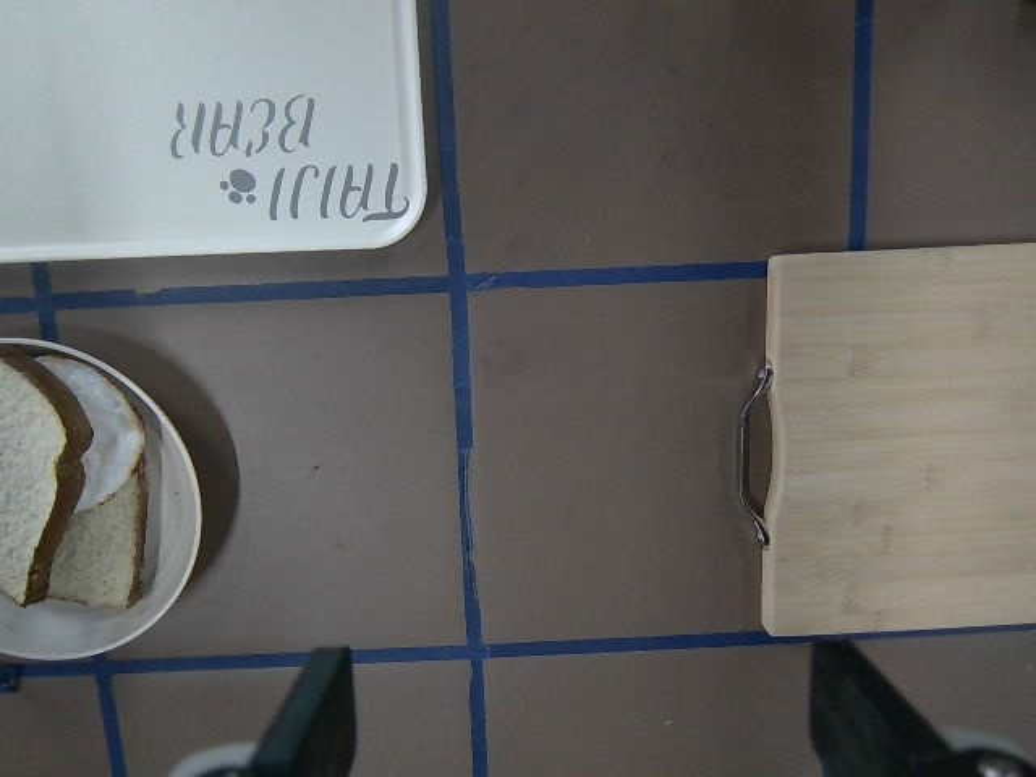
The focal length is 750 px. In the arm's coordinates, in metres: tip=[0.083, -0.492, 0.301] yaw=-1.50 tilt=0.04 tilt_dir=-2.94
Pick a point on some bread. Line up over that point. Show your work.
Bread: at (44, 428)
Going straight down, the gripper lands at: (539, 417)
Error right in the image ≈ -0.272 m
Error up in the image ≈ 0.009 m
Image right, in the arm's axes = (cos(yaw), sin(yaw)) = (cos(-1.50), sin(-1.50)) = (0.071, -0.997)
Image up, in the arm's axes = (-sin(yaw), cos(yaw)) = (0.997, 0.071)
Move = error right × image right + error up × image up = -0.272 × (0.071, -0.997) + 0.009 × (0.997, 0.071) = (-0.010, 0.272) m
New position = tip + move = (0.083, -0.492) + (-0.010, 0.272) = (0.073, -0.220) m
Distance to move = √((-0.010)² + 0.272²) = 0.272 m
Lined up before the move (within 0.02 m)? 0.272 ≥ 0.02, so no
